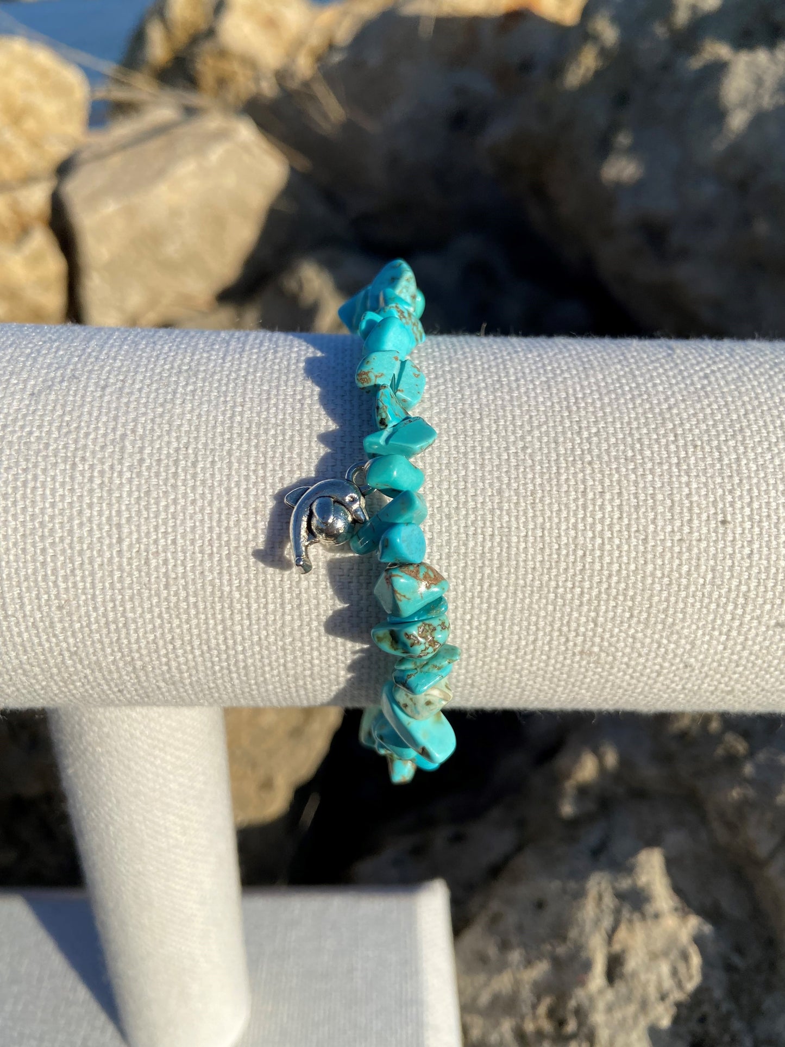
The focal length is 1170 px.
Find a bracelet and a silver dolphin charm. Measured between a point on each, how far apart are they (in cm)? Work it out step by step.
Bracelet: pixel (389, 531), depth ~ 15.0 cm
Silver dolphin charm: pixel (324, 516), depth ~ 14.8 cm
Difference in the image plane ~ 0.9 cm
Depth difference = 15.0 - 14.8 = 0.2 cm
Total distance = sqrt(difference in the image plane**2 + depth difference**2) = sqrt(0.9**2 + 0.2**2) = 0.9 cm
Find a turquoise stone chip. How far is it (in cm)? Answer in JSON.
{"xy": [420, 730], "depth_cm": 15.9}
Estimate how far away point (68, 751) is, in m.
0.19
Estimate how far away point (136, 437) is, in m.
0.15
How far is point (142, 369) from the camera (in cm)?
16.0
